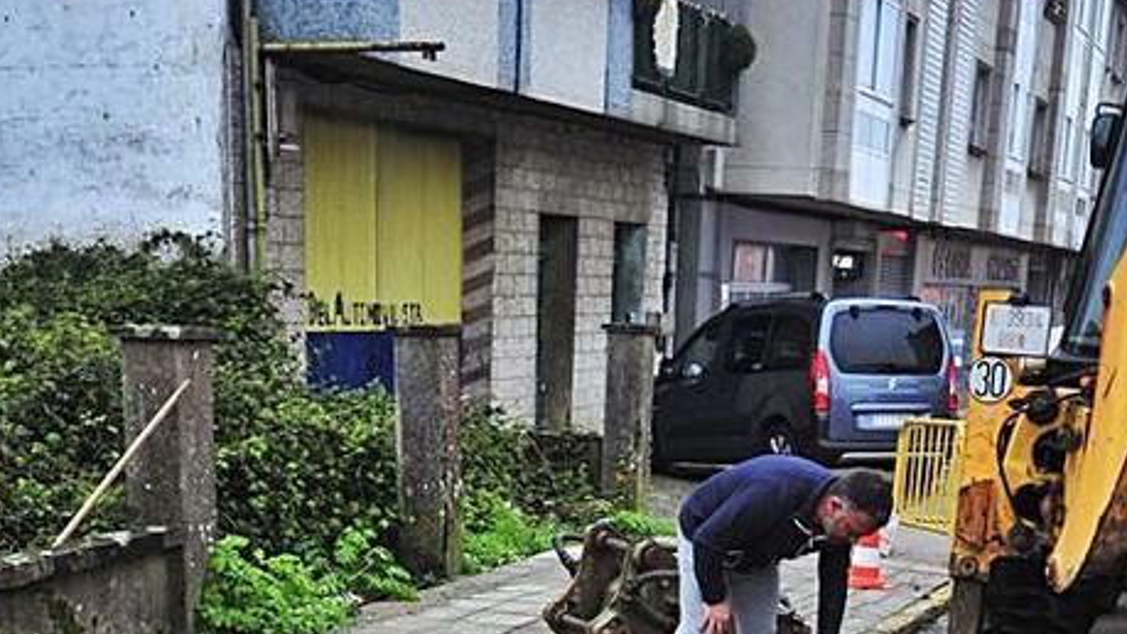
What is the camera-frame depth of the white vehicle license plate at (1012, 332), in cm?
649.8
